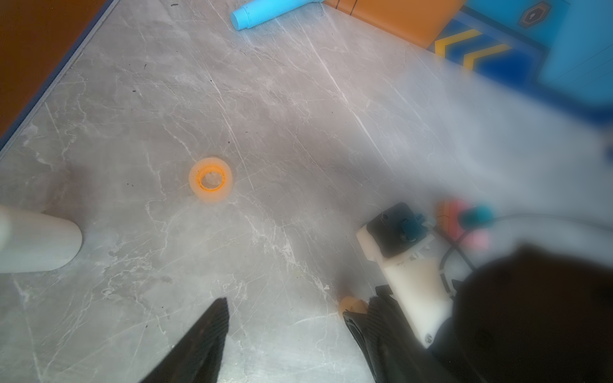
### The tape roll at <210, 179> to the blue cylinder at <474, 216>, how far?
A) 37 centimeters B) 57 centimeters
A

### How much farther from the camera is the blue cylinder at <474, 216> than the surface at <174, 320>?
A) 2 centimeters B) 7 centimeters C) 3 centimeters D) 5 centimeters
B

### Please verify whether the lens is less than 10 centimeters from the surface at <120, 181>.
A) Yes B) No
B

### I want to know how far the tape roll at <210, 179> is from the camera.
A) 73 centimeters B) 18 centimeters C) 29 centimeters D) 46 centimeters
C

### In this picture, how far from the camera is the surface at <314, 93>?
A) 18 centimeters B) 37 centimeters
B

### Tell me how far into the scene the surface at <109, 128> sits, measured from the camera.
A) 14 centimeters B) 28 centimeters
B

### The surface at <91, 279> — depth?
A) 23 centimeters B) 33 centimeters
A

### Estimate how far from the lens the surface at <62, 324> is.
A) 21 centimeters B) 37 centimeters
A

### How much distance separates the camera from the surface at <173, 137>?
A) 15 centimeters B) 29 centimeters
B

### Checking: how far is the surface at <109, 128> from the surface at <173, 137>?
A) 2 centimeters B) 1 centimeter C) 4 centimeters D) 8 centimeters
D

